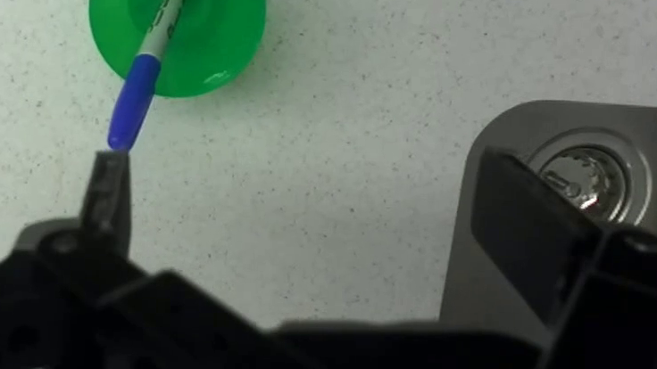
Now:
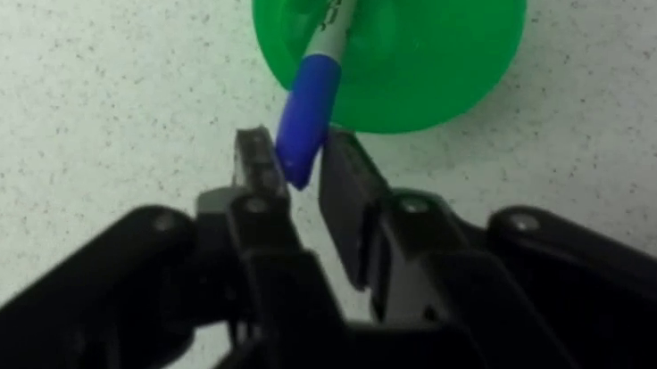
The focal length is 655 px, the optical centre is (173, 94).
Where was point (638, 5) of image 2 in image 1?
[369, 43]
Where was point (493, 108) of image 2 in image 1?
[256, 86]
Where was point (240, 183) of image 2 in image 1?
on the gripper
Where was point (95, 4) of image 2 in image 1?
out of view
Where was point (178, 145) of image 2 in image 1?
[33, 54]
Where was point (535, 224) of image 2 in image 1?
on the gripper
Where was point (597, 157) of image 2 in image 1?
[312, 135]
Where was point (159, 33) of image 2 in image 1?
out of view
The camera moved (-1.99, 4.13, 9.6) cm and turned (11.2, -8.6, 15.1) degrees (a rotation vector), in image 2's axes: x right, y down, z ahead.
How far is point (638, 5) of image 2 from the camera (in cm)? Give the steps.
In image 1: (369, 43)
Lens distortion: small
With the camera's turn undone = (369, 43) rotated by (-11.2, 8.6, -15.1) degrees = (476, 105)
Disparity in x = 476 − 638 = -162 px
Pixels from centre = 476 − 173 = 303 px
Depth = (focal length × move right − pixels from centre × move ahead) ÷ disparity = (655 × (-1.99) − 303 × 9.6) ÷ (-162) = (-1303.45 − 2908.8) ÷ (-162) = -4212.25 ÷ (-162) = 26.0 cm
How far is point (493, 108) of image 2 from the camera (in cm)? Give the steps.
In image 1: (256, 86)
Lens distortion: small
With the camera's turn undone = (256, 86) rotated by (-11.2, 8.6, -15.1) degrees = (372, 180)
Disparity in x = 372 − 493 = -121 px
Pixels from centre = 372 − 173 = 199 px
Depth = (focal length × move right − pixels from centre × move ahead) ÷ disparity = (655 × (-1.99) − 199 × 9.6) ÷ (-121) = (-1303.45 − 1910.4) ÷ (-121) = -3213.85 ÷ (-121) = 26.6 cm
